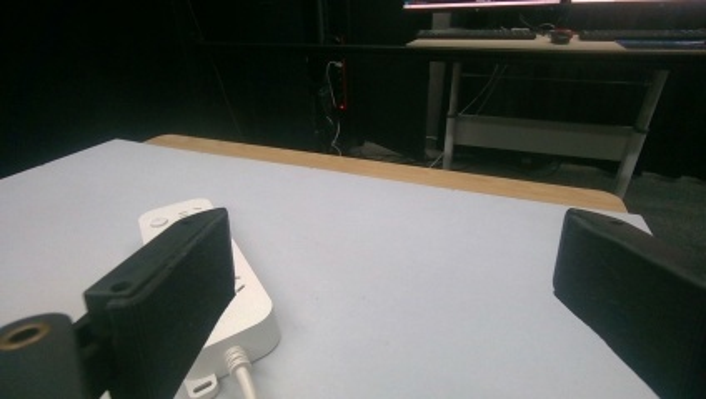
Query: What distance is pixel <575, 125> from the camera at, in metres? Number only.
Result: 1.623
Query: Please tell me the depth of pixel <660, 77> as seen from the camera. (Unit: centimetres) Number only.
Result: 135.8
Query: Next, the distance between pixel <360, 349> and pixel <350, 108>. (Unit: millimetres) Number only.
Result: 2290
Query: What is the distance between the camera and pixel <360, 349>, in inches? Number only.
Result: 9.8
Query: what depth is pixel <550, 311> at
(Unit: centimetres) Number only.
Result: 27.5
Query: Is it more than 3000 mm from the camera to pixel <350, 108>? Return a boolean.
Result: False
